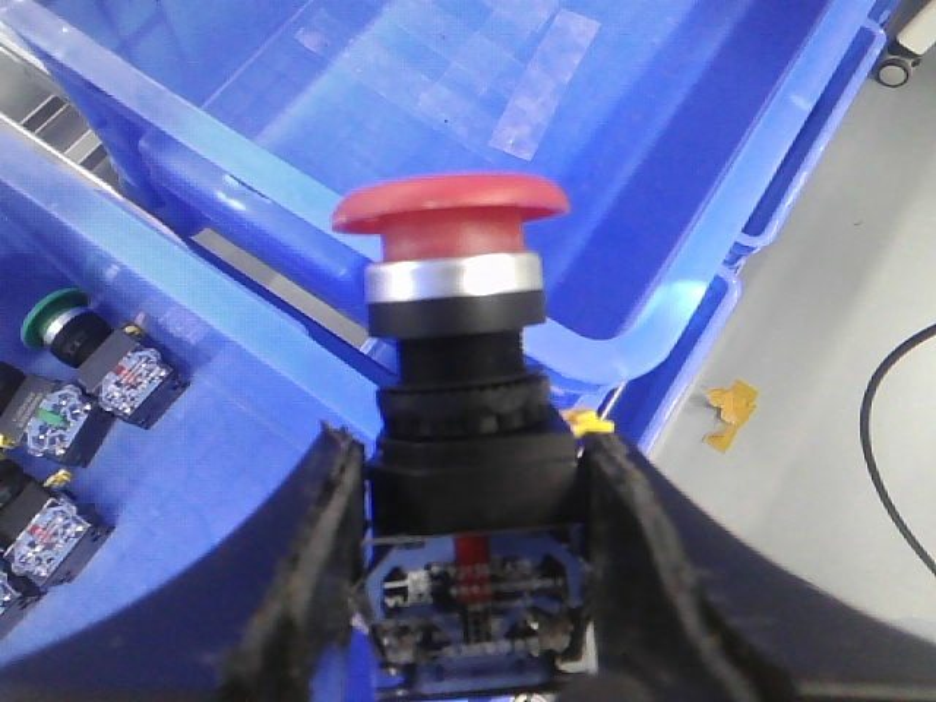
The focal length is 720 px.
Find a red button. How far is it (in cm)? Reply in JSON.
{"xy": [451, 220], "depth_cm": 10.6}
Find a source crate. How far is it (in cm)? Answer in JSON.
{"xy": [221, 484], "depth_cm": 37.3}
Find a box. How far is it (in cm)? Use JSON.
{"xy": [614, 353], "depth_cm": 24.2}
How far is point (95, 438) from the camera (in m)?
0.368
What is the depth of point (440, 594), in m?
0.106
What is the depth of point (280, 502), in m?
0.093
